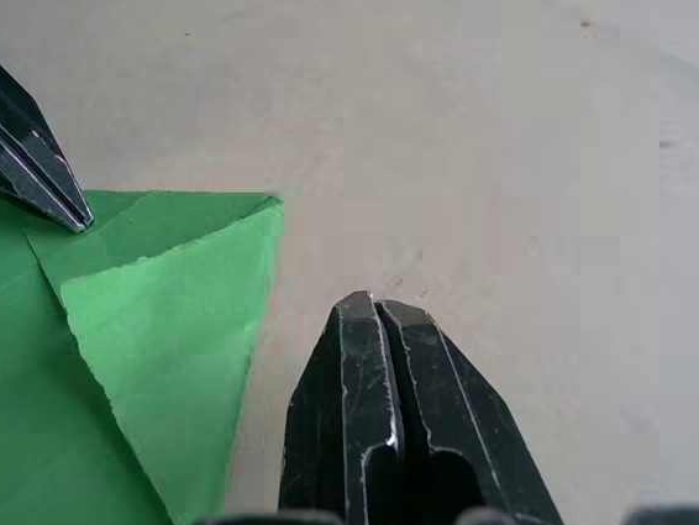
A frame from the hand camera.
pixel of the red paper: red paper not found
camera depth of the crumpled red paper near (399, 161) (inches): not in frame
